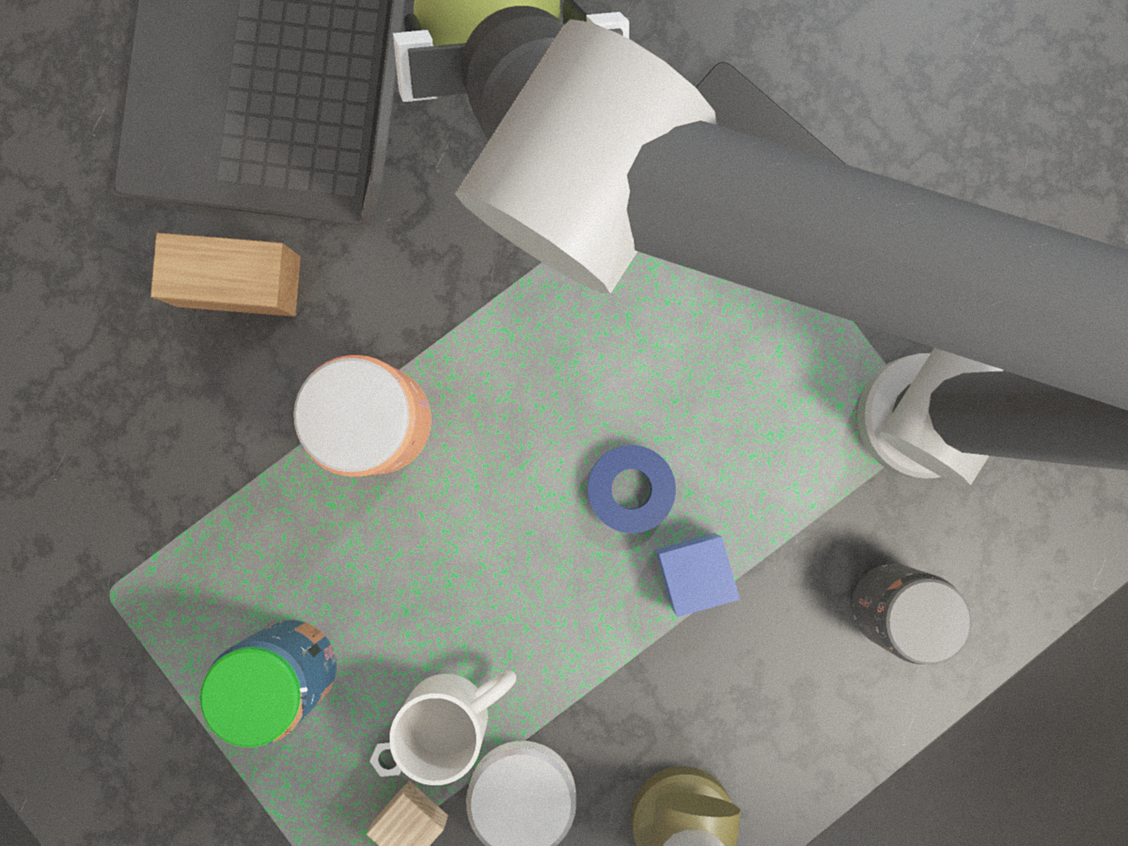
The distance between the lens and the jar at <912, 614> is 0.937 metres.
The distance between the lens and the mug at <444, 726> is 1.038 metres.
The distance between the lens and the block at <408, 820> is 0.999 metres.
